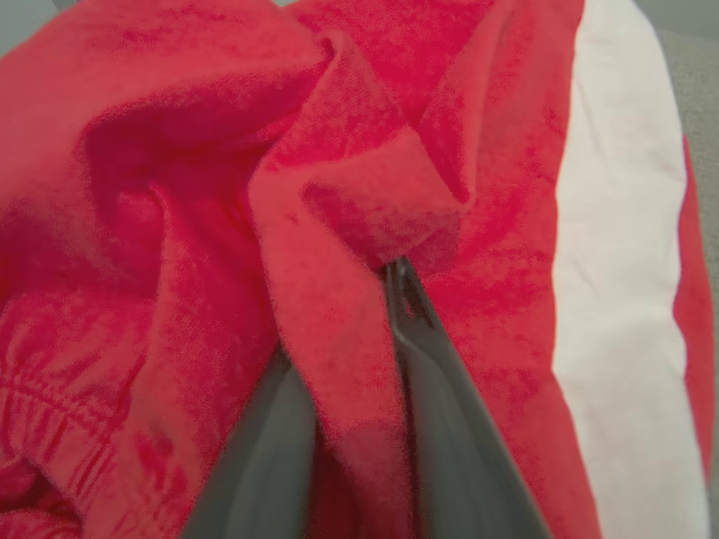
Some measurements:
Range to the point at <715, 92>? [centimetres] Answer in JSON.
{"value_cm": 18.4}

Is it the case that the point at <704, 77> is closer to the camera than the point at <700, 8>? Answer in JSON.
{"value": true}

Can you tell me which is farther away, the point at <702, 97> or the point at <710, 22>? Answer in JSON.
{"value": "point at <710, 22>"}

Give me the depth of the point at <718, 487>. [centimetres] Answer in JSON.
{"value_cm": 11.2}

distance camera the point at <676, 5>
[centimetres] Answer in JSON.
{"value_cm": 41.6}

